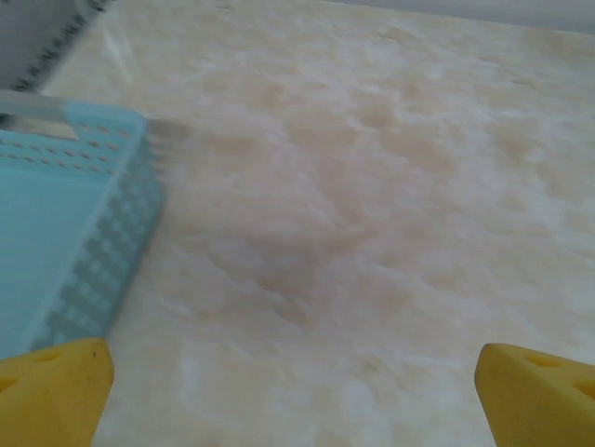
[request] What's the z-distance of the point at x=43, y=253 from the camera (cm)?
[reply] 28.1 cm.
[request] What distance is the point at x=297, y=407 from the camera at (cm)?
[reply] 23.4 cm.
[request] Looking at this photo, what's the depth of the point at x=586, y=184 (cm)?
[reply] 32.7 cm.
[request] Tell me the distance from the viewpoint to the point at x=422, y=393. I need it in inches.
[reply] 9.4 in.
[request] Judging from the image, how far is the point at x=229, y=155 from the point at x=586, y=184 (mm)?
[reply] 326 mm.
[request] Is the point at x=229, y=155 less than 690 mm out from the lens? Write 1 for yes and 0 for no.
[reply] 1
